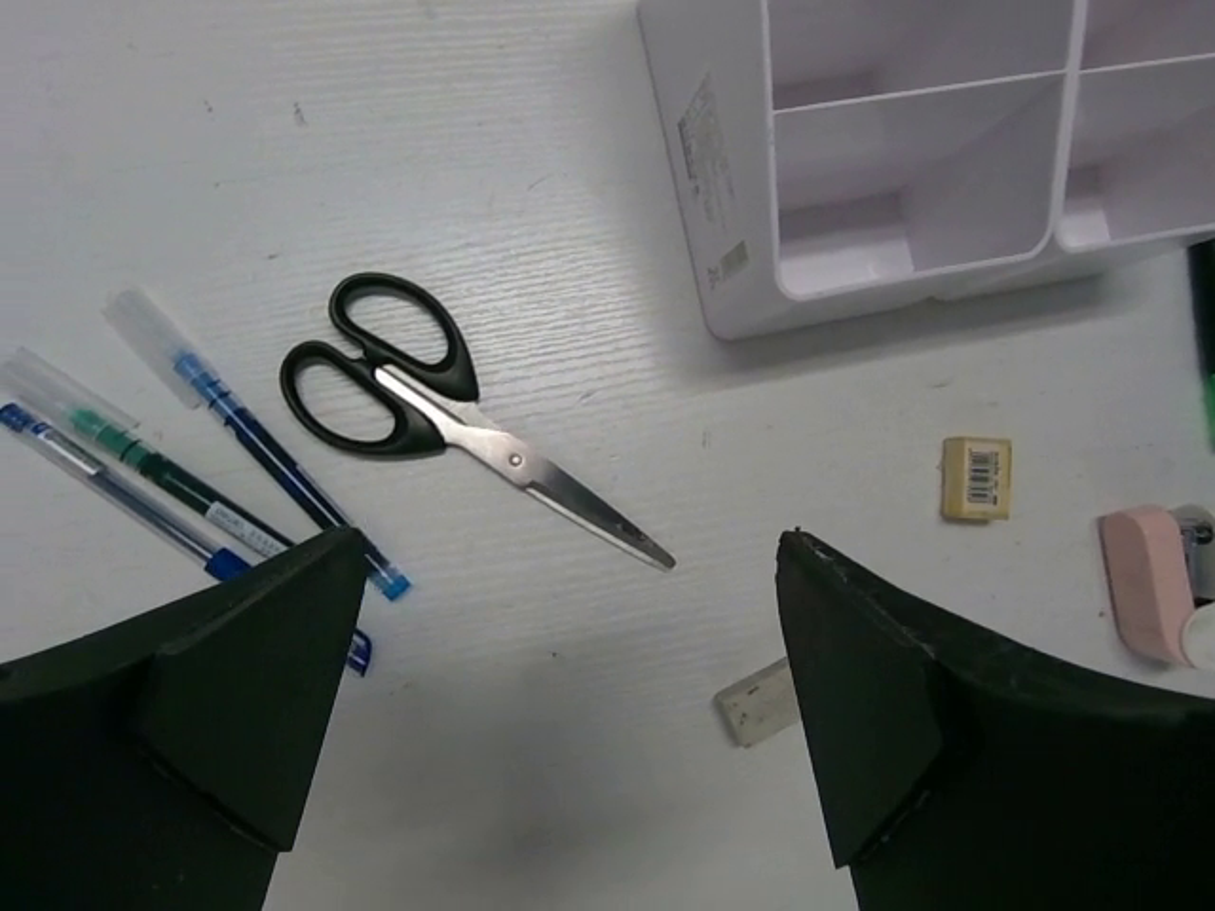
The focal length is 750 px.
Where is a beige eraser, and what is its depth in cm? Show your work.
Location: (976, 465)
Edge pixels: (976, 439), (976, 520)
Size in the image = 520 - 439 = 81 px
Physical size ~ 3.2 cm
Depth = focal length * physical size / size in the image = 750 * 3.2 / 81 = 29.6 cm
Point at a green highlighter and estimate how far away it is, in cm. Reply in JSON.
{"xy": [48, 390], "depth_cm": 25.3}
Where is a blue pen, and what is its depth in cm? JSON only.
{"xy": [133, 314], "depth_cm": 25.8}
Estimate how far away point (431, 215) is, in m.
0.275
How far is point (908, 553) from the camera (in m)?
0.300
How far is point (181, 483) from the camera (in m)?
0.254
